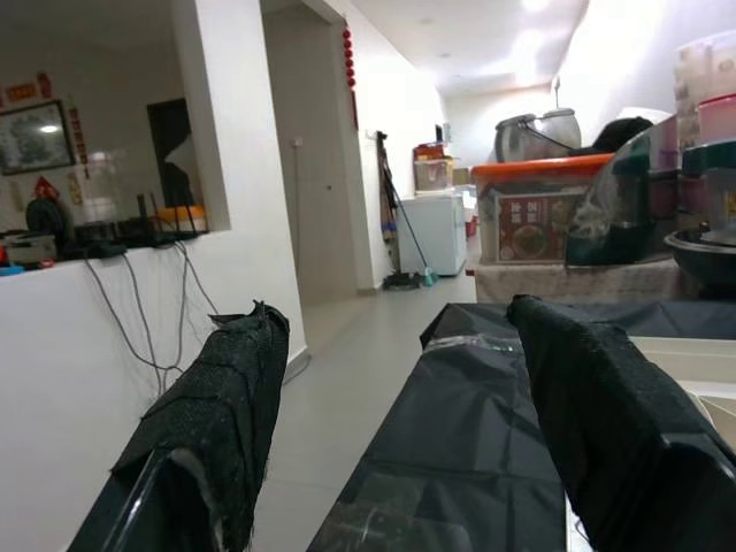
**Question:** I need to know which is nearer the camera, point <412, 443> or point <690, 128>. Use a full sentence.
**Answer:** Checking point <412, 443> against point <690, 128>, the one with less depth is point <412, 443>.

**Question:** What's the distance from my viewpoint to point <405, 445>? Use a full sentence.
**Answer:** The camera depth at point <405, 445> is 0.47 meters.

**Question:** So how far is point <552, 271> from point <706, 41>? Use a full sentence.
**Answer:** A string stretched from point <552, 271> to point <706, 41> would measure 0.76 meters.

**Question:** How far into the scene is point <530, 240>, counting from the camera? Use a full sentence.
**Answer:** Point <530, 240> has a depth from the camera of 1.24 meters.

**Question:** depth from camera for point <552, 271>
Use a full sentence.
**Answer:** In this image, the depth of point <552, 271> is roughly 1.21 meters.

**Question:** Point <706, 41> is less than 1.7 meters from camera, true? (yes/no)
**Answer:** yes

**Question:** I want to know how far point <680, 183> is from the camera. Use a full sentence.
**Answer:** The depth of point <680, 183> is 1.16 meters.

